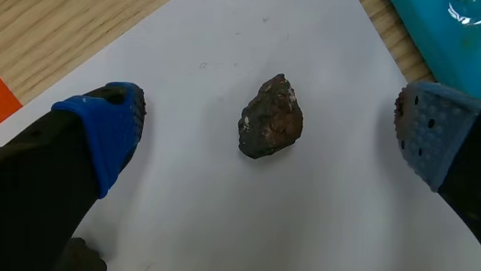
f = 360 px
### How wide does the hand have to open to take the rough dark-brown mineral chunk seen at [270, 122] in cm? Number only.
2.1

